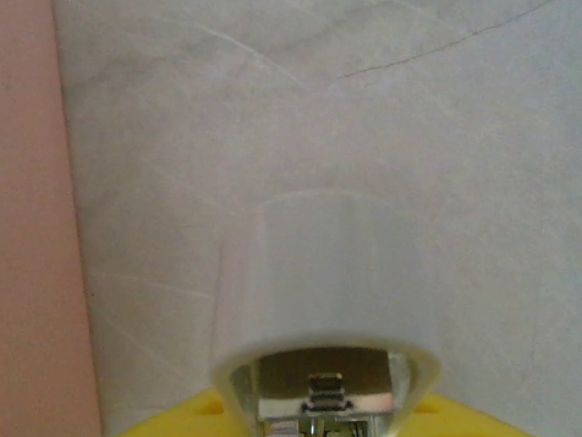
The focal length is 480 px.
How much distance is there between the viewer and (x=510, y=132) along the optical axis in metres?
0.105

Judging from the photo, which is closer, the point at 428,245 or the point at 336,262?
the point at 336,262

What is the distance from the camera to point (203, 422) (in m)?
0.074

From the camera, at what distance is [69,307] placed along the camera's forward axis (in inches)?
4.30

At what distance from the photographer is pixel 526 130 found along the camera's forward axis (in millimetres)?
104

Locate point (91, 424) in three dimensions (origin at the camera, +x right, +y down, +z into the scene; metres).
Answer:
(-0.048, 0.049, 0.113)

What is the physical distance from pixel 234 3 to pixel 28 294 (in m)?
0.077

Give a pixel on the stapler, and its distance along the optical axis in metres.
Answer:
(323,285), 0.058 metres

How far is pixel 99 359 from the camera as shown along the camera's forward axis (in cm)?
11.7

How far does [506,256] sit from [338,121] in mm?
48

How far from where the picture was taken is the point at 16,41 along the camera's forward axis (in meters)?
0.098

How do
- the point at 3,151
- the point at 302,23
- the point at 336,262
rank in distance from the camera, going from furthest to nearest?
the point at 302,23, the point at 3,151, the point at 336,262

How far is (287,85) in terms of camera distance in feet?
0.362

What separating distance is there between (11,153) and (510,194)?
103 mm

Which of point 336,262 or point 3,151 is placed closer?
point 336,262

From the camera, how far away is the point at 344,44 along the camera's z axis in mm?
109

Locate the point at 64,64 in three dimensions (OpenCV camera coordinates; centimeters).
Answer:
(-5.5, -3.7, 11.7)

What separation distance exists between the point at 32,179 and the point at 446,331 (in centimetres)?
9.5
